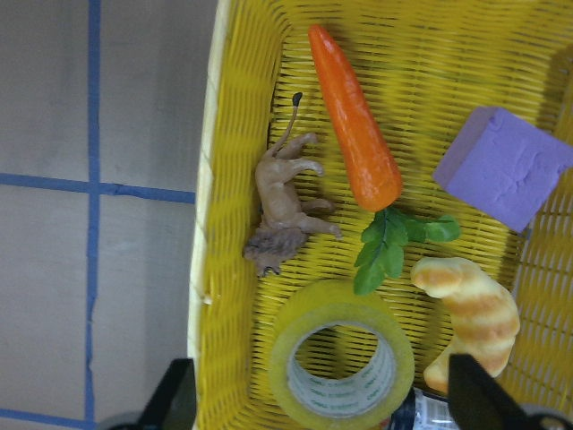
### What's the depth of the surface at (x=32, y=209) in this frame?
365 mm

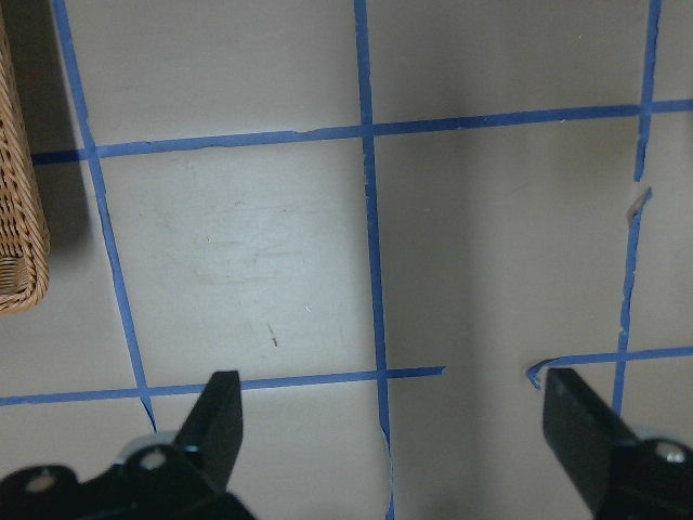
### What's the depth of the surface at (x=118, y=27) in this frame?
401 mm

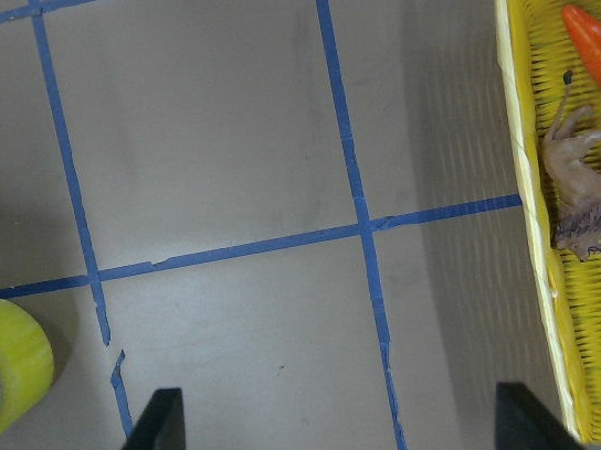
### What's the depth of the surface at (x=371, y=334) in this frame?
443 mm

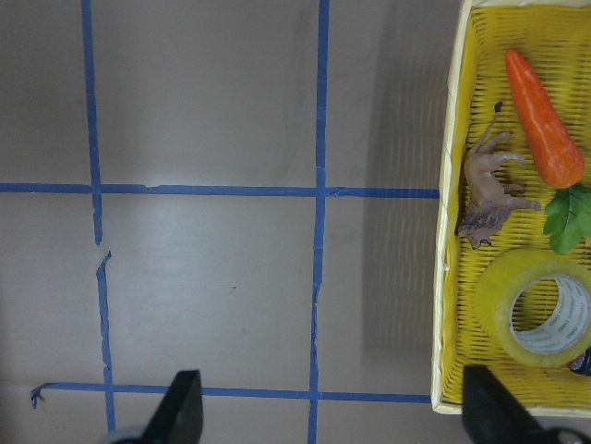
### What's the depth of the surface at (x=50, y=383) in this frame?
511 mm

